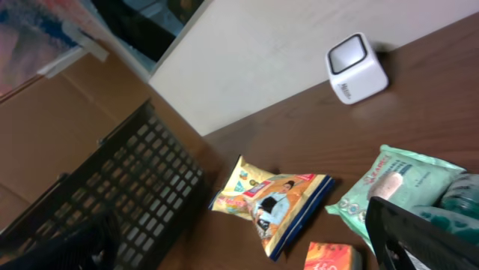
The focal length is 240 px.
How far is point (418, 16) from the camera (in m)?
0.456
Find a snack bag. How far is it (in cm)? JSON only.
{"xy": [283, 199], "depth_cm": 33.4}
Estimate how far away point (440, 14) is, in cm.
43.8
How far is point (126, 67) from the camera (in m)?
1.027
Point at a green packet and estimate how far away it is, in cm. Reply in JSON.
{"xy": [428, 172], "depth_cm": 24.4}
